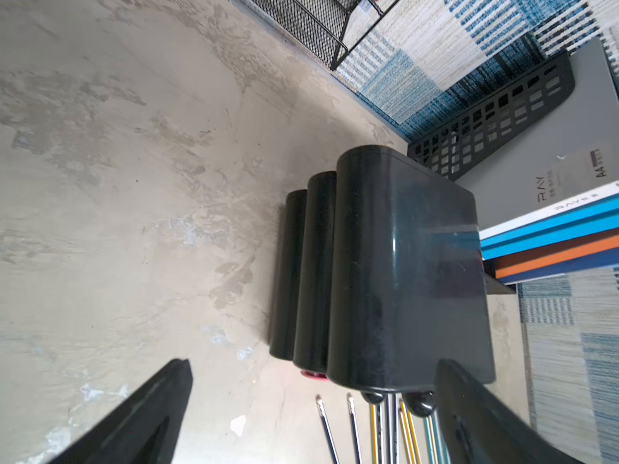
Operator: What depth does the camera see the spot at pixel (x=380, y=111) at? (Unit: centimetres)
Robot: Roughly 57.3 cm.
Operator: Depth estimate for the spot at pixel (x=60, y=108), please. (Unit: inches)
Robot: I'd estimate 10.6 in.
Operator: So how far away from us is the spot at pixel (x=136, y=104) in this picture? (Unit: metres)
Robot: Depth: 0.308 m.
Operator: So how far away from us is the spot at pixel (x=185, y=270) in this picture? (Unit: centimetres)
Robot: Estimated at 29.8 cm.
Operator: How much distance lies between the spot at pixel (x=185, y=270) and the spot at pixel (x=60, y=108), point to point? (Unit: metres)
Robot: Just about 0.197 m.
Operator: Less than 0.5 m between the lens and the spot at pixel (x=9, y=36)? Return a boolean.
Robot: True
